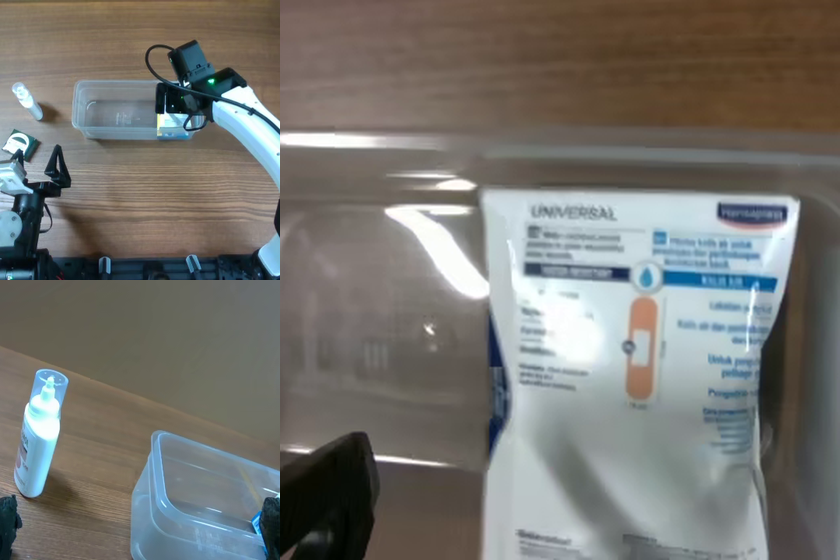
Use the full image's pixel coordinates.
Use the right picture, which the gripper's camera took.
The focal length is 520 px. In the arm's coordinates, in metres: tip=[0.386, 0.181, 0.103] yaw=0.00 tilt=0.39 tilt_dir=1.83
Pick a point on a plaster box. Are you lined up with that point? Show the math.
Plaster box: pixel (636, 335)
Spot straight below the gripper: (652, 409)
Gap right in the picture ~ -0.004 m
Gap up in the picture ~ 0.017 m
Picture right, in the arm's axes = (cos(yaw), sin(yaw)) = (cos(0.00), sin(0.00)) = (1.000, 0.000)
Picture up, in the arm's axes = (-sin(yaw), cos(yaw)) = (0.000, 1.000)
Move = gap right * picture right + gap up * picture up = -0.004 * (1.000, 0.000) + 0.017 * (0.000, 1.000) = (-0.004, 0.017) m
New position = tip + move = (0.386, 0.181) + (-0.004, 0.017) = (0.382, 0.198) m
Length of the move = sqrt((-0.004)**2 + 0.017**2) = 0.017 m
Lined up (within 0.02 m)? 0.017 < 0.02, so yes
